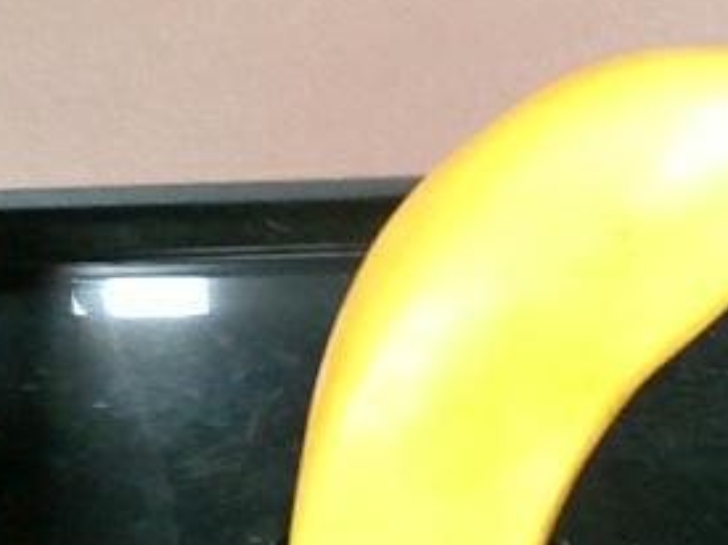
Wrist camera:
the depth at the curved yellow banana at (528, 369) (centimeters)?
Roughly 12.2 centimeters.
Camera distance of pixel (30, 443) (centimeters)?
Maybe 30.2 centimeters.
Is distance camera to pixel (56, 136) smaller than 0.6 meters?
Yep.
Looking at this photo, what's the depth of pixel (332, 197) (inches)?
That's 7.2 inches.
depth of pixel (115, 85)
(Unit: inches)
Approximately 11.8 inches.
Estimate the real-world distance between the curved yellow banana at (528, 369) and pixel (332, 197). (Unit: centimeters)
Roughly 7.0 centimeters in a straight line.
